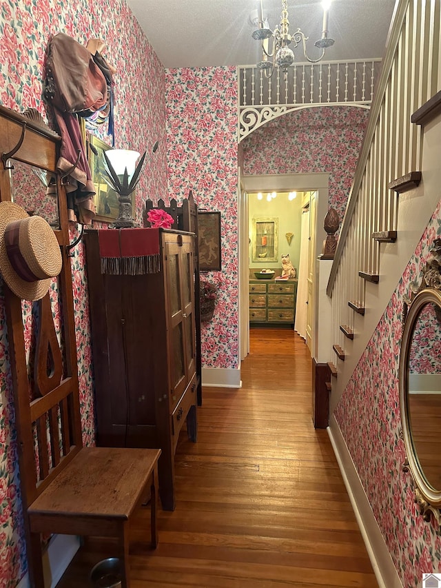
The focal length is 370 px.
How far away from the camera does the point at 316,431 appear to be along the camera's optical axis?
305 cm

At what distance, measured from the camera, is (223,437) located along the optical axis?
2992 millimetres

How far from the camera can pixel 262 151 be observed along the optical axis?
4.47m

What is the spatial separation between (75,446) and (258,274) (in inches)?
204

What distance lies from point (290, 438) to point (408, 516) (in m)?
1.62

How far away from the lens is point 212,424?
10.5 ft

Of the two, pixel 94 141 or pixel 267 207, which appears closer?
pixel 94 141

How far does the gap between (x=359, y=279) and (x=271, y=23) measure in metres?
2.27

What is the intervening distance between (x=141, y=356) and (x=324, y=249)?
174 cm

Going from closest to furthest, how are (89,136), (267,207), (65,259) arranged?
(65,259)
(89,136)
(267,207)

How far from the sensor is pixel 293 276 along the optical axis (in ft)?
22.2

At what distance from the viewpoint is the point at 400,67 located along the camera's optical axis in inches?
61.4

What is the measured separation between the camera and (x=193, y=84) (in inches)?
147

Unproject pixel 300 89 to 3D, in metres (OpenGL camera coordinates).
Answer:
(0.91, 2.30, -4.18)

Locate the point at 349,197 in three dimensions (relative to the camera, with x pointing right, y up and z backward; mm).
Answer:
(820, 612, -2354)

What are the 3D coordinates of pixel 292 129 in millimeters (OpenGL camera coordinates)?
(849, 1942, -4375)

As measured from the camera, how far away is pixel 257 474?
8.25 ft

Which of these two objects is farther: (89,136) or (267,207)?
(267,207)

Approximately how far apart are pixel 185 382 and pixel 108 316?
77 centimetres

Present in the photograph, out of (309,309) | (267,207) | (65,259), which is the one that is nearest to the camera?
(65,259)

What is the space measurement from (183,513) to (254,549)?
0.47 m

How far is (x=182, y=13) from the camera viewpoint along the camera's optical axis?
2.83 m

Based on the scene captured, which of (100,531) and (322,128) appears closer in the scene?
(100,531)
